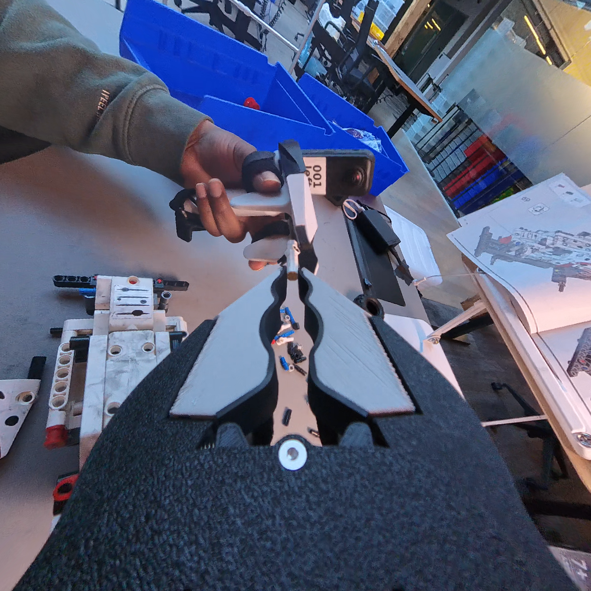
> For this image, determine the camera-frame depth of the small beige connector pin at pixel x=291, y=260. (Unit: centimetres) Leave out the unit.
14.2
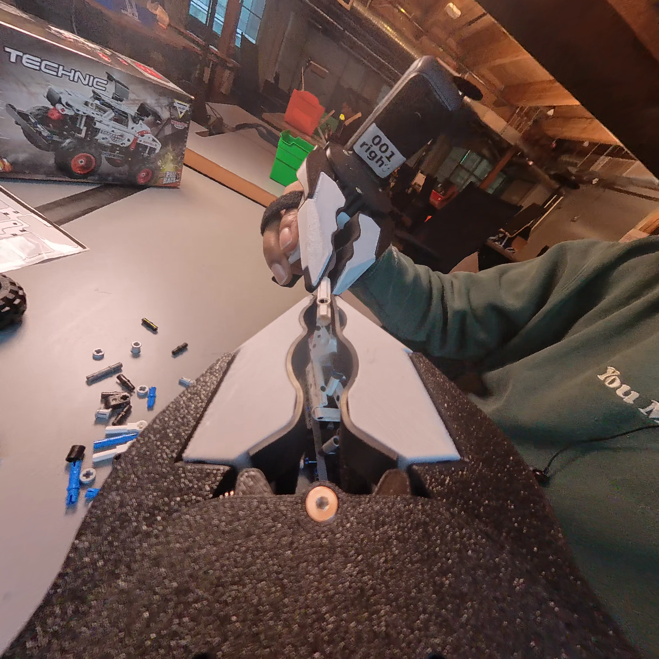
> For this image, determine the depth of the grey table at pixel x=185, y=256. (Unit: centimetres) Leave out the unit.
36.9
